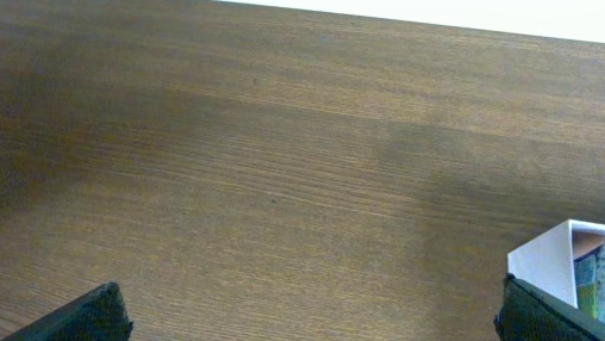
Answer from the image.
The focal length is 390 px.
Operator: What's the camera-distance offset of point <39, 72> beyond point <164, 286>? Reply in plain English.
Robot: Measured from the camera, point <39, 72> sits behind point <164, 286> by 0.121 m.
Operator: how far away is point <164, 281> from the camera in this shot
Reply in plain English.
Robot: The estimated depth of point <164, 281> from the camera is 0.339 m.
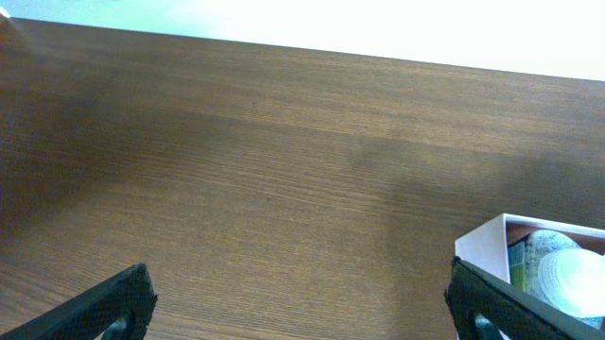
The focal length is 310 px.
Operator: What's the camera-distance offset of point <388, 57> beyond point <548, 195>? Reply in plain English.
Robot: Measured from the camera, point <388, 57> sits behind point <548, 195> by 0.110 m.
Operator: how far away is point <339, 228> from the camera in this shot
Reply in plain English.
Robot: The estimated depth of point <339, 228> from the camera is 0.347 m.
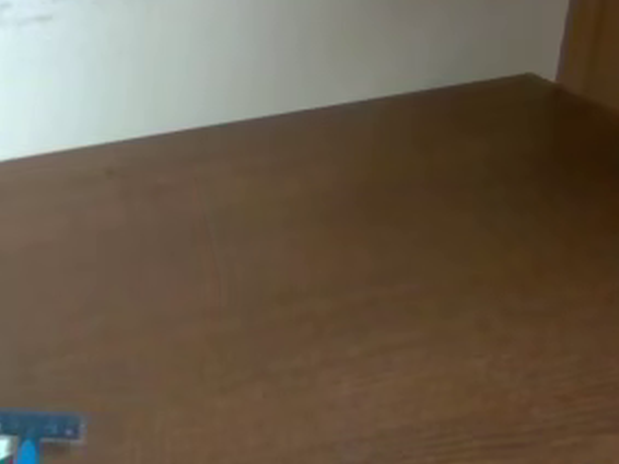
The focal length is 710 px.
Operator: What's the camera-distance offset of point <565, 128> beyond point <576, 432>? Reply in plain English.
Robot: Measured from the camera, point <565, 128> sits behind point <576, 432> by 0.307 m.
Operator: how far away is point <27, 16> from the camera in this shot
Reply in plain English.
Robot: The estimated depth of point <27, 16> from the camera is 0.533 m.
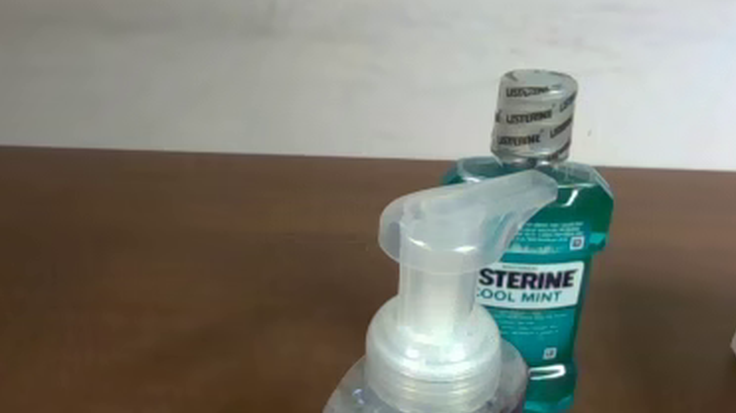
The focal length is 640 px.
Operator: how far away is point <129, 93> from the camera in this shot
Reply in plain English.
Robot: The estimated depth of point <129, 93> from the camera is 0.632 m.
